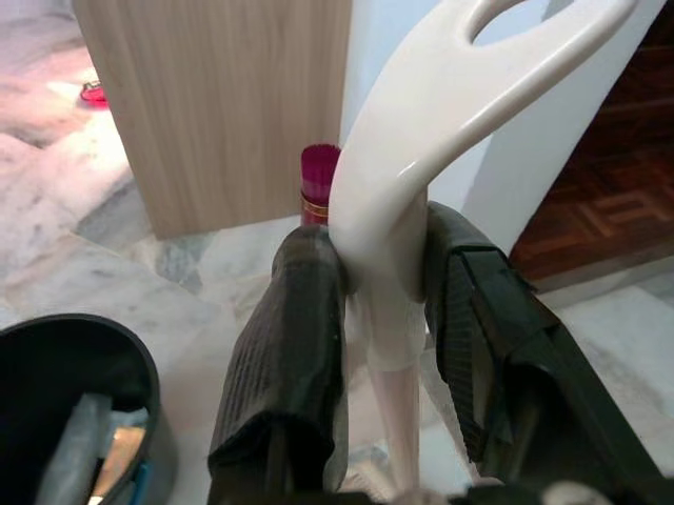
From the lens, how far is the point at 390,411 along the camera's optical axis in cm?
14.4

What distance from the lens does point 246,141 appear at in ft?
2.865

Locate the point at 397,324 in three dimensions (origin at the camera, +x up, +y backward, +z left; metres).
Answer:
(-0.019, -0.103, -0.014)

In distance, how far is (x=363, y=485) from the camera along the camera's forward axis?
68.8 cm

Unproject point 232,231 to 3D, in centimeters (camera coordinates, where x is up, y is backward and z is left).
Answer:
(3.8, -103.0, 25.9)

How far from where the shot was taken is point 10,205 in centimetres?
104.2

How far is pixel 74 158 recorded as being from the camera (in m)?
1.166

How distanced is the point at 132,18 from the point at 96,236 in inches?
21.14

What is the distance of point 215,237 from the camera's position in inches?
39.93

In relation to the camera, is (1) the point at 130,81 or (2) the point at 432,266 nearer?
(2) the point at 432,266

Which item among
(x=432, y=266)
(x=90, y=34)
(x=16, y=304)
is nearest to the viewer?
(x=432, y=266)

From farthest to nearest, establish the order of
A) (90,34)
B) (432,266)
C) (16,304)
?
(16,304) > (90,34) > (432,266)

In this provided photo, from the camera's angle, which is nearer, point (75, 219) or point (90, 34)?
point (90, 34)

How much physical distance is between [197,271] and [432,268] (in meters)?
0.929

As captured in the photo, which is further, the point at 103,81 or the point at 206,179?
the point at 206,179

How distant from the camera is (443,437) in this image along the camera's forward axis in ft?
2.460

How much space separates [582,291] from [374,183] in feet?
3.264

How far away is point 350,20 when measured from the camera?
29.84 inches

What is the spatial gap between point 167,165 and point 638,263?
1.009 metres

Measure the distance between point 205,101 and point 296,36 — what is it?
0.203m

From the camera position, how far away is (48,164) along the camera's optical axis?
114.5cm

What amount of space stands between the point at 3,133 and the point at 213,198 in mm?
764

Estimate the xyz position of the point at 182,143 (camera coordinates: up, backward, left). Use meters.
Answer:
(0.205, -0.834, 0.307)
